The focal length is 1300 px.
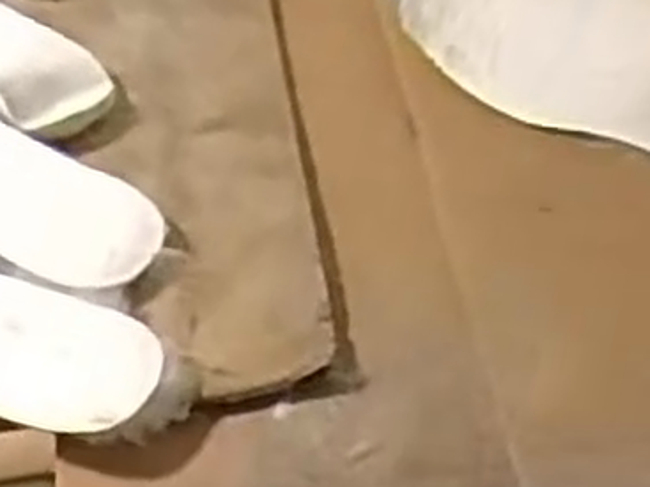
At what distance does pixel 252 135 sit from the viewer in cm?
65.7

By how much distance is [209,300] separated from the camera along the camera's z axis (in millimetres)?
578

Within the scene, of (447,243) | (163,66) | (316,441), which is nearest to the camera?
(316,441)

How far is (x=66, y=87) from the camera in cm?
66.0

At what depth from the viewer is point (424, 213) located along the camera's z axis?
0.65 metres

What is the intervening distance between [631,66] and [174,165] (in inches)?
8.96

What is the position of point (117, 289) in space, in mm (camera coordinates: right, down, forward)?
(-91, 20, 570)

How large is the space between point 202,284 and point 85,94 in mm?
137

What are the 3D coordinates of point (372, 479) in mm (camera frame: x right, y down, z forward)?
(20, 96, 525)

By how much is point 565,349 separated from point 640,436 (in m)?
0.05

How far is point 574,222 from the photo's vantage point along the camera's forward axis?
24.54 inches

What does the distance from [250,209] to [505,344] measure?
0.14 m

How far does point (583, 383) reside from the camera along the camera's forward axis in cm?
55.2

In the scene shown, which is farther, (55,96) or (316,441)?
(55,96)

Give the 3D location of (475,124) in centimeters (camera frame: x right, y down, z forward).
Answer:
(7.7, -6.0, 67.8)

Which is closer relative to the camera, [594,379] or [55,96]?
[594,379]

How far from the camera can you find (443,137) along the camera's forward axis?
0.68 m

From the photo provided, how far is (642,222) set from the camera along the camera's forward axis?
613 mm

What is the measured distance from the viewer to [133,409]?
520 millimetres

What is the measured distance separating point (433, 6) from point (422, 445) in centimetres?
27.5

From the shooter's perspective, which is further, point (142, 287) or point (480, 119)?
point (480, 119)

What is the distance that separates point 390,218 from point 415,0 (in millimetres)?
134

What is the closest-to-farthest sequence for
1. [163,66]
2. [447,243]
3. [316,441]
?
[316,441]
[447,243]
[163,66]
